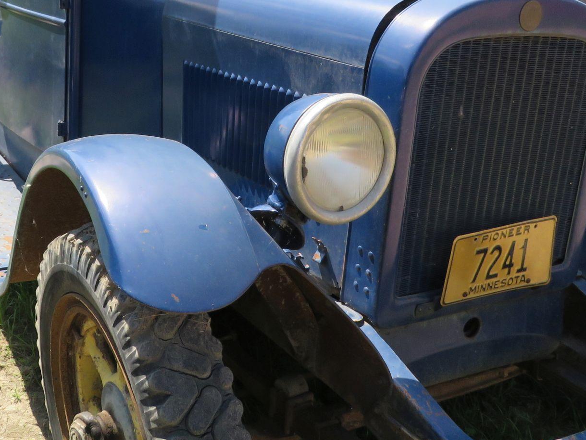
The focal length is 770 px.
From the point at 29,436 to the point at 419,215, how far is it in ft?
5.06

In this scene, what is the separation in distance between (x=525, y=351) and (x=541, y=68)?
33.0 inches

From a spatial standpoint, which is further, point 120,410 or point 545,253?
point 545,253

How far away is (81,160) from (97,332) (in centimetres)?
48

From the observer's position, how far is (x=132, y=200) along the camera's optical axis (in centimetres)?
174

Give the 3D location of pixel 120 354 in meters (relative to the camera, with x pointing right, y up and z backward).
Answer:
(-0.40, -0.31, -1.79)

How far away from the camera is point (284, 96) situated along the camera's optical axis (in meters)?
2.17

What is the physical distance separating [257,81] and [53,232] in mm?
793

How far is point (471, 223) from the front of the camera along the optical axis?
2.15 metres

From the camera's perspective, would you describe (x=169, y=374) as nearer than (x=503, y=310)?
Yes

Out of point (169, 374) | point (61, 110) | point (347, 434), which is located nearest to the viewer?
point (169, 374)

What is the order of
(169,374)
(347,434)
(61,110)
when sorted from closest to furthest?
1. (169,374)
2. (347,434)
3. (61,110)

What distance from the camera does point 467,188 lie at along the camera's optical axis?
2100 mm

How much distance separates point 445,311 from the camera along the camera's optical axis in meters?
2.17

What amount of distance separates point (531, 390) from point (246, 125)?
60.2 inches

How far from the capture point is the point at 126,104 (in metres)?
2.81

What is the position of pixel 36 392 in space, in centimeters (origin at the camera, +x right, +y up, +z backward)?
(-95, -63, -285)

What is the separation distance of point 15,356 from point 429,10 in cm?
211

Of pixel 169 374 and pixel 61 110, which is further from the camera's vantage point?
pixel 61 110

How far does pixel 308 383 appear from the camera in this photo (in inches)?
93.8

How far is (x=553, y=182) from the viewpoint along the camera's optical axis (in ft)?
7.41

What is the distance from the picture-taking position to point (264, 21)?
219 centimetres

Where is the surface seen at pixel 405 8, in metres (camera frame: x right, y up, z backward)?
(0.28, 0.52, -1.92)
